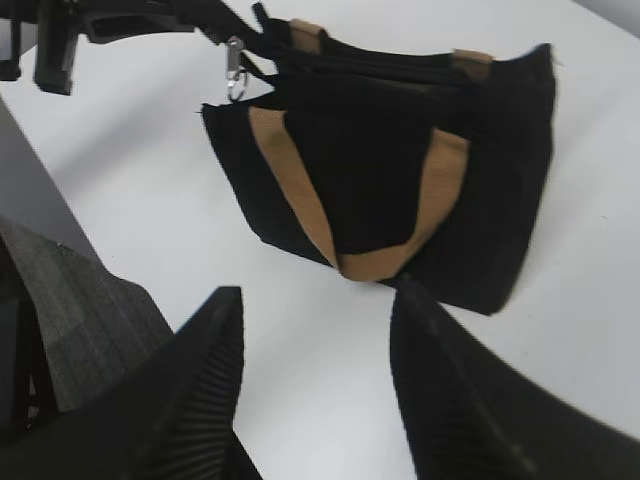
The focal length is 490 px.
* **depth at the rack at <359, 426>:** No rack in this image
